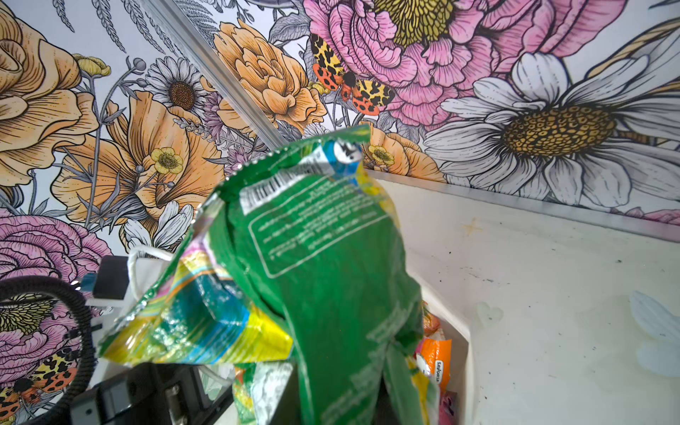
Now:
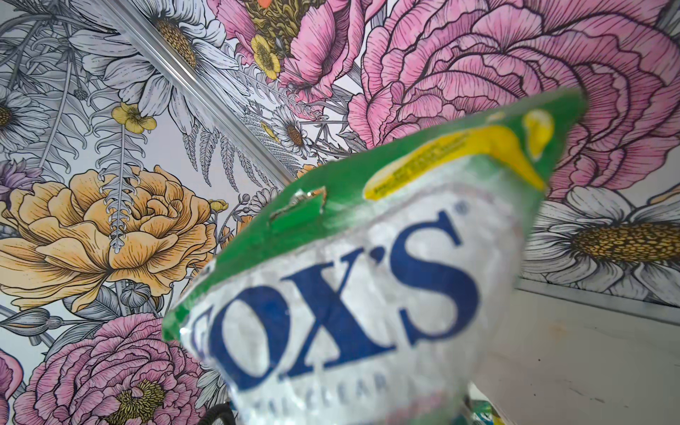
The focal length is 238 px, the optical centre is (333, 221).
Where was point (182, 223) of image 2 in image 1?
[30, 82]
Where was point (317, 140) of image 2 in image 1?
out of view
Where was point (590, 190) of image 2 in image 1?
[538, 59]
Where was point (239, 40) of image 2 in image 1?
out of view
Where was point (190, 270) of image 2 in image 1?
[61, 155]
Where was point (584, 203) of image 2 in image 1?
[526, 80]
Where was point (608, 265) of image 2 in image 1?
[526, 163]
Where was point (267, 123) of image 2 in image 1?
out of view
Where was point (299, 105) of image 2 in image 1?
out of view
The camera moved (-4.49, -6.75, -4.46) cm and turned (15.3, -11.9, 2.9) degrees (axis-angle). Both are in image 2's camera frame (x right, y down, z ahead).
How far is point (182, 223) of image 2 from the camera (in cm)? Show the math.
In image 1: (30, 82)
Lens distortion: small, but non-square pixels can throw off triangulation
Depth ≈ 55.2 cm
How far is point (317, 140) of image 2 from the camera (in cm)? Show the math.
In image 1: out of view, so can't triangulate
Depth ≈ 48.5 cm
